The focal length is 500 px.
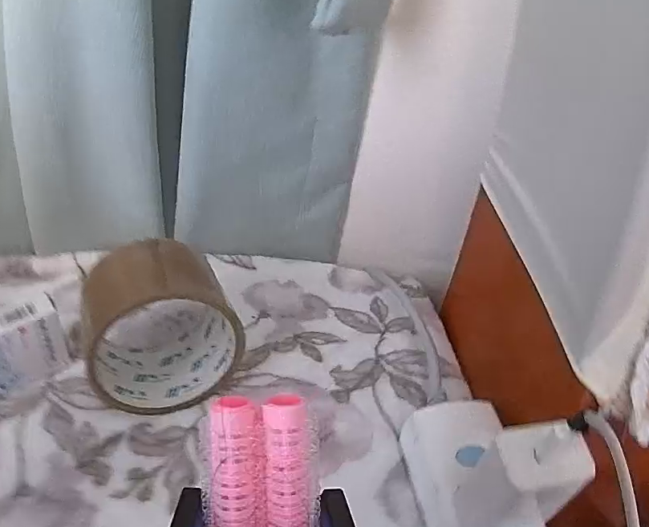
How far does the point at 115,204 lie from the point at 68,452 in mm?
184

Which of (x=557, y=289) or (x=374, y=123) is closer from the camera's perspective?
(x=557, y=289)

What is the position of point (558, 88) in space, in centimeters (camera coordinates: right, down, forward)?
(12.5, -9.8, 23.2)

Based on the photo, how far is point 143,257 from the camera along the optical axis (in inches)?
9.72

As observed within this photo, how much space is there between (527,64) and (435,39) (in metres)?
0.083

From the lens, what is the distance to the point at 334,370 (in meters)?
0.308

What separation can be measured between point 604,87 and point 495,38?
14.4 cm

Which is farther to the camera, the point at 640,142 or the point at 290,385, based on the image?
the point at 290,385

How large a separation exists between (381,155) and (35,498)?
1.065ft

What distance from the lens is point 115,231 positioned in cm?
35.5

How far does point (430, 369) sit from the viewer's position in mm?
322

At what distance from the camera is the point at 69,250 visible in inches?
14.13

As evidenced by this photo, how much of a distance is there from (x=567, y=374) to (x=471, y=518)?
3.16 inches

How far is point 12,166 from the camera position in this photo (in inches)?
12.54

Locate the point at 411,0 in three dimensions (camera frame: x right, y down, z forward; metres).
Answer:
(0.065, -0.187, 0.310)

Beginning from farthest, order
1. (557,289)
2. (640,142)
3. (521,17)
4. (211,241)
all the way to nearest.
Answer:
(211,241), (521,17), (557,289), (640,142)

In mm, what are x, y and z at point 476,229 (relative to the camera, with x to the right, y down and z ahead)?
(105, -27, 333)

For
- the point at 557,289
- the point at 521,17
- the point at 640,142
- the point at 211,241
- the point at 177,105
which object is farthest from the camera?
the point at 211,241

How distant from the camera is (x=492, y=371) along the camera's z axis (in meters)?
0.288

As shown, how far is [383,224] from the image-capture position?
0.402 metres

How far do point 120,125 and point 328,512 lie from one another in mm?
280

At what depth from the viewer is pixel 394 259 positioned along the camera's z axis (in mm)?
417

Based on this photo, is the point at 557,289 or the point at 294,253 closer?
the point at 557,289
